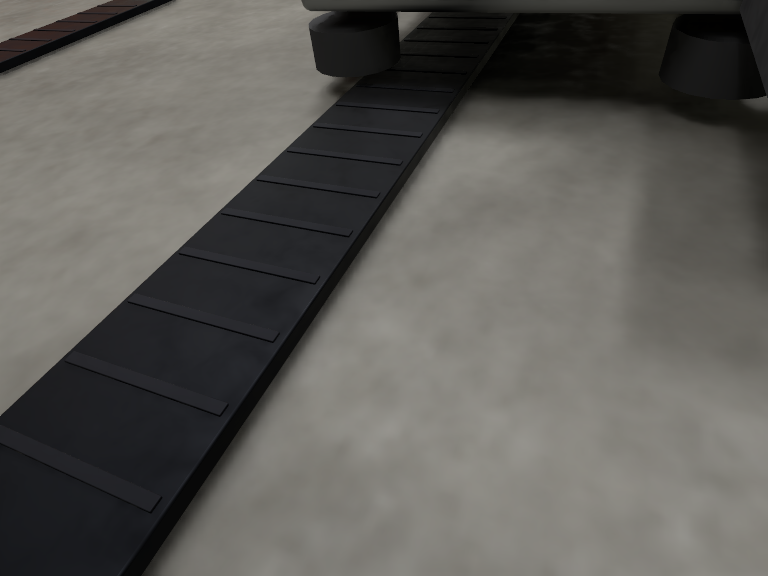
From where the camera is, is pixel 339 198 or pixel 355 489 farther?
pixel 339 198

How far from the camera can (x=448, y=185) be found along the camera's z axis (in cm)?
74.0

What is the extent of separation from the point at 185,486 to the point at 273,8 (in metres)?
1.65

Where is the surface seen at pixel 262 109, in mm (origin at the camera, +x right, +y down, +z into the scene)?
(-253, -371, 1018)

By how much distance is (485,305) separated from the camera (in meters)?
0.55

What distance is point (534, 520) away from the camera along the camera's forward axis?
0.38m

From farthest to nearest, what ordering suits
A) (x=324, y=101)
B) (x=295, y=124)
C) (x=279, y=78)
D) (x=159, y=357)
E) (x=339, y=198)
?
(x=279, y=78)
(x=324, y=101)
(x=295, y=124)
(x=339, y=198)
(x=159, y=357)

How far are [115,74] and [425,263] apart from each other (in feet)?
3.72

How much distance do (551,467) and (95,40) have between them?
5.926ft

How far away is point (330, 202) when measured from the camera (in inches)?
26.83

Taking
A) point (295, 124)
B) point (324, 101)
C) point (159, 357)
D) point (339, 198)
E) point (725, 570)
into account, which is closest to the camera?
point (725, 570)

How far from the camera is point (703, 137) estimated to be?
2.528ft

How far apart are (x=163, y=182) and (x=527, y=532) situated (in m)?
0.76

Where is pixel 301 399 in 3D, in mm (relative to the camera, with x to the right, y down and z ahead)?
(-81, 110, 483)

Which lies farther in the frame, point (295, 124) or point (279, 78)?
point (279, 78)

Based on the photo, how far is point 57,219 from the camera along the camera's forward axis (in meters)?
0.78

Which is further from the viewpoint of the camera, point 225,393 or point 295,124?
point 295,124

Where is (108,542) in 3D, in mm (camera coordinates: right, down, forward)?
(-208, 192, 369)

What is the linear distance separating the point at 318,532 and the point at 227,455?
115mm

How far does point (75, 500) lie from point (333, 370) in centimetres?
24.2

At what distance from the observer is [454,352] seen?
0.51 meters

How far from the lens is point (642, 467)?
40.2cm

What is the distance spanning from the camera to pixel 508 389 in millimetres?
469
